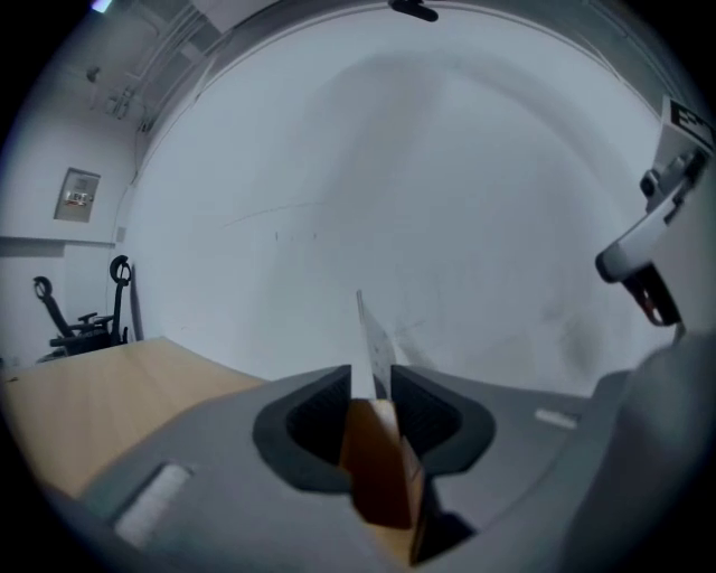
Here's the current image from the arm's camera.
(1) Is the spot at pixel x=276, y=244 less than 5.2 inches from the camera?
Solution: No.
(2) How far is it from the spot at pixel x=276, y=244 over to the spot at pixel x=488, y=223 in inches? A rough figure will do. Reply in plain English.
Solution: My estimate is 13 inches.
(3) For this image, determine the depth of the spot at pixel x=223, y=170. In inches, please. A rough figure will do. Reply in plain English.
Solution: It's about 12 inches away.
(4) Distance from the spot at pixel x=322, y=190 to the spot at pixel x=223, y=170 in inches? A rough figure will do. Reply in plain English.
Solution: Straight line: 12 inches.
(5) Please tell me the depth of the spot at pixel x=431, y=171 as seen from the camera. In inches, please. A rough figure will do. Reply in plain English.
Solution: The spot at pixel x=431, y=171 sits about 8 inches away.
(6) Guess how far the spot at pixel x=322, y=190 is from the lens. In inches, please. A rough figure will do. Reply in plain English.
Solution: Roughly 9 inches from the viewpoint.
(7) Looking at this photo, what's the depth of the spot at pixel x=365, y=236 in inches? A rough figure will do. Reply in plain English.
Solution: I'd say 9 inches.
